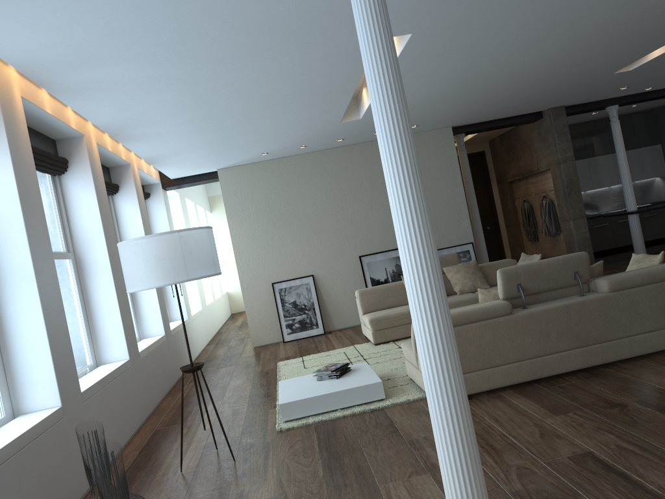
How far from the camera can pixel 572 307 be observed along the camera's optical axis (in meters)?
4.60

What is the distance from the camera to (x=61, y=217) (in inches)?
227

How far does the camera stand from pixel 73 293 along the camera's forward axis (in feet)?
18.4

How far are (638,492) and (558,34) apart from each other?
4.46 m

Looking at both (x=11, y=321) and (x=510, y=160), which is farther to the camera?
(x=510, y=160)

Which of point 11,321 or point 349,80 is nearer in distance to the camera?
point 11,321

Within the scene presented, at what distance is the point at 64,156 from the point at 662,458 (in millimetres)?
5640

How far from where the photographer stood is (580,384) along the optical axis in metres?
4.37

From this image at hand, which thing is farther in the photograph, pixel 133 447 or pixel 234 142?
pixel 234 142

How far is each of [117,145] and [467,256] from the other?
5.78m

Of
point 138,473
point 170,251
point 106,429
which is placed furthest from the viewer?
point 106,429

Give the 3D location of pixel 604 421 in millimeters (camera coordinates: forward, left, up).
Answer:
(3593, -1700, -1072)

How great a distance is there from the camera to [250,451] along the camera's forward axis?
4.37 m

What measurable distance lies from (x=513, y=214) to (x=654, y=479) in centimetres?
1006

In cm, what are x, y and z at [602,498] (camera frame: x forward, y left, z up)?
(270, -127, -116)

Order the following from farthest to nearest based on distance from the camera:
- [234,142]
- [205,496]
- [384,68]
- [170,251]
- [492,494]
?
[234,142], [170,251], [205,496], [492,494], [384,68]

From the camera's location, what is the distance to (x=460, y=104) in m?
8.10

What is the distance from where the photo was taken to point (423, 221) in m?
2.55

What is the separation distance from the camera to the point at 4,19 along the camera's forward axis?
3.20m

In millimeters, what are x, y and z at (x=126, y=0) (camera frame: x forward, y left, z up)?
(3264, 1169, 1408)

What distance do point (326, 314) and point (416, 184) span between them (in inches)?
283

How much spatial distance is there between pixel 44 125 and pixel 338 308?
5552mm

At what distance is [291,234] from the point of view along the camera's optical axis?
955 centimetres
